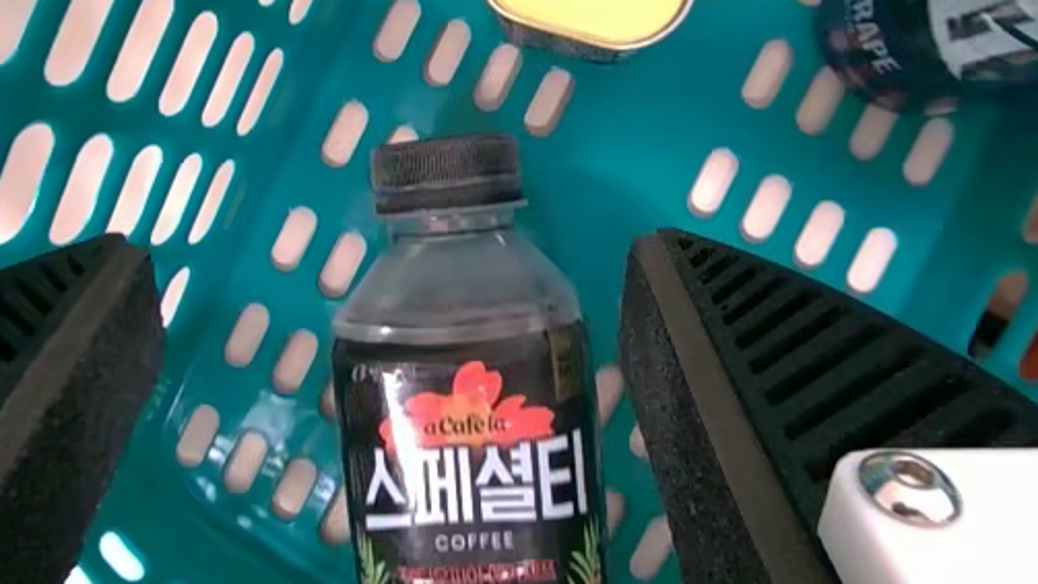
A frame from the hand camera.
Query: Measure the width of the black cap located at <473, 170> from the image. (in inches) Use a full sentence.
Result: The estimated width of the black cap located at <473, 170> is 0.7 in.
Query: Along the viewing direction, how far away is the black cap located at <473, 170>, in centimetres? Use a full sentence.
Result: The camera is separated from the black cap located at <473, 170> by 19.7 cm.
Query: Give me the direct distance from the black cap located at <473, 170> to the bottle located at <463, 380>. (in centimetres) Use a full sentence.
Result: The straight-line distance between the black cap located at <473, 170> and the bottle located at <463, 380> is 5.0 cm.
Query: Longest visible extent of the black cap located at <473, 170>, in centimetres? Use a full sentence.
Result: Based on the photo, the length of the black cap located at <473, 170> is estimated at 3.8 cm.
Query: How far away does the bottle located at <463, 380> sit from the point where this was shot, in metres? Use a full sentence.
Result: From where the picture was taken, the bottle located at <463, 380> is about 0.183 m away.
